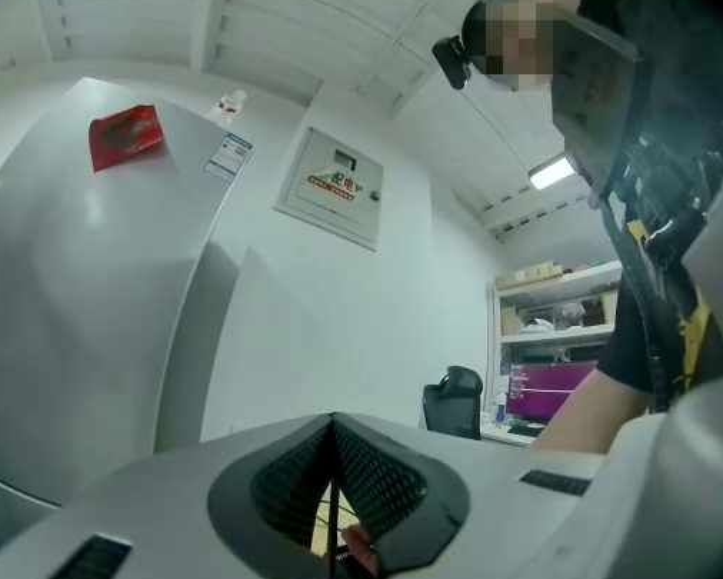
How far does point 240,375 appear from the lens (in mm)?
571

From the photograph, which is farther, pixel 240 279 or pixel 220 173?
pixel 240 279

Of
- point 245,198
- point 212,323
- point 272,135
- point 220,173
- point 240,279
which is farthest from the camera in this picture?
point 272,135

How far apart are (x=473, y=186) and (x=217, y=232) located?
2317 mm

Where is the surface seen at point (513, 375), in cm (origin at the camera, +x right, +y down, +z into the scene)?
(110.3, 59.0, 133.5)

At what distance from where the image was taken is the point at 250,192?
94.0 centimetres

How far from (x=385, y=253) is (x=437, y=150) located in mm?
1408

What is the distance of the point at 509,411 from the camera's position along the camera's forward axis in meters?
1.255

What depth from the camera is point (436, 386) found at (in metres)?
1.046

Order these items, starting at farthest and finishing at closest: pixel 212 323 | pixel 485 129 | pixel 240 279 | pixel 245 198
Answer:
1. pixel 485 129
2. pixel 245 198
3. pixel 212 323
4. pixel 240 279

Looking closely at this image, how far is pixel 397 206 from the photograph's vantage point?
3.792ft

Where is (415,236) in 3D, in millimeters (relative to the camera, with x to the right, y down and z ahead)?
(297, -292, 1177)

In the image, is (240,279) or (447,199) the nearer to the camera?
(240,279)

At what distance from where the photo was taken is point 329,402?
0.710 metres

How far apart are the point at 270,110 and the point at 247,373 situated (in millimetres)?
1564

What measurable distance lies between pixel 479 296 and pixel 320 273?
5.358 ft

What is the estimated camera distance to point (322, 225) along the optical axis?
858 mm

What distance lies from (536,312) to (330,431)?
8.893ft

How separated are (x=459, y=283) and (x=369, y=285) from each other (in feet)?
3.604

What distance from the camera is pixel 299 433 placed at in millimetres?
80

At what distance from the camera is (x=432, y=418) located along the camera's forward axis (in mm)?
928

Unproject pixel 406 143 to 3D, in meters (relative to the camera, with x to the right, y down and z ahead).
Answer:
(0.343, -1.052, 1.415)

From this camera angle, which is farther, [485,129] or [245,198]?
[485,129]
